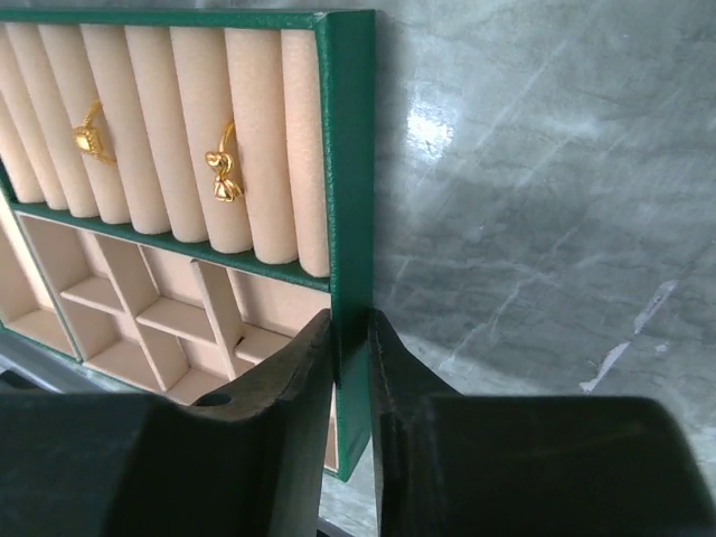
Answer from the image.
Would you say point (330, 224) lies more than 75 millimetres from where the camera is? (Y/N)
Answer:
Y
Determine whether point (520, 114) is positioned at a distance of less than 200 millimetres from the camera. (Y/N)
Answer:
Y
distance from camera to point (630, 91), in mm? Leave out the unit.
Answer:
93
How far from the camera would you say point (161, 19) is, in mm? Leave out the unit.
Answer:
107
